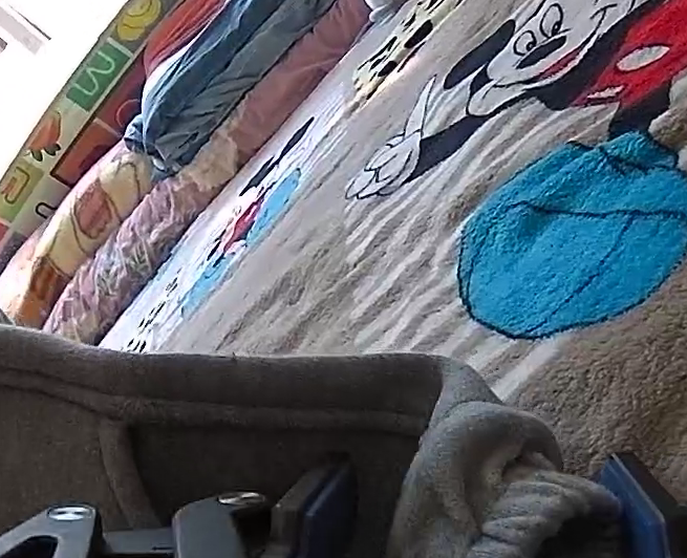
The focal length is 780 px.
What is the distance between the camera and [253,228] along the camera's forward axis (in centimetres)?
72.0

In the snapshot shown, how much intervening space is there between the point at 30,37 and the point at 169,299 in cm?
118.8

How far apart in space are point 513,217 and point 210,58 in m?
1.12

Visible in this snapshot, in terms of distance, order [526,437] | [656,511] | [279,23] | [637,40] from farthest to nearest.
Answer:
1. [279,23]
2. [637,40]
3. [526,437]
4. [656,511]

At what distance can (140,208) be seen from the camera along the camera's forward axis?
1380 millimetres

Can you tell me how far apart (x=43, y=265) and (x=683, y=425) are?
1.53 m

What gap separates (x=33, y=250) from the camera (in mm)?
1612

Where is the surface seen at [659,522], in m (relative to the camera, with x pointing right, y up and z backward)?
(0.038, -0.031, -0.088)

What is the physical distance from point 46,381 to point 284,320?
0.986 ft

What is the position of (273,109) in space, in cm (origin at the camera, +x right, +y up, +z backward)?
(-11.8, 27.2, -124.3)

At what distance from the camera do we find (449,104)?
42.8 centimetres

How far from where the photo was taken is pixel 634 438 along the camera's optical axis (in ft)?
0.48

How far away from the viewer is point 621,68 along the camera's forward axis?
0.28m

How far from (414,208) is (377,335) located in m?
0.09

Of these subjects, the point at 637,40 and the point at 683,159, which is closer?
the point at 683,159

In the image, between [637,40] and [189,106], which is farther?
[189,106]

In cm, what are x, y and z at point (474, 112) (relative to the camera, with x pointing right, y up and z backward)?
(6.4, 8.3, -38.2)

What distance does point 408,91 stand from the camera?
0.54 m

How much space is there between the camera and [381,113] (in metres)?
0.57

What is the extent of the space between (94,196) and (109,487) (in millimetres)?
1427

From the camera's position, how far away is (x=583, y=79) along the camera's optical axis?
30.2cm

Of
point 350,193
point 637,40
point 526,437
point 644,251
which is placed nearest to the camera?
point 526,437

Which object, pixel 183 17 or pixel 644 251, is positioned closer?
pixel 644 251
